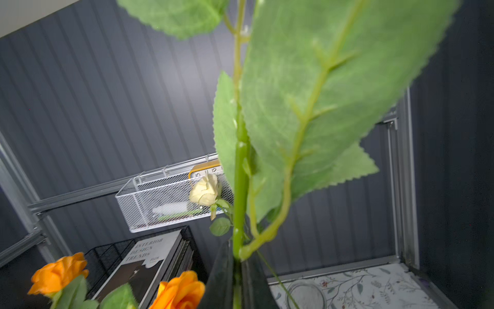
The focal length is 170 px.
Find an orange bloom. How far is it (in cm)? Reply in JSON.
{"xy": [52, 278], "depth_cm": 28.3}
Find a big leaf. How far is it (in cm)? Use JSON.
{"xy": [335, 58], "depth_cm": 4.6}
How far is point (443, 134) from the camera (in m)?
0.381
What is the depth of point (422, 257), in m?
0.513
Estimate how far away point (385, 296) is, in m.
0.481
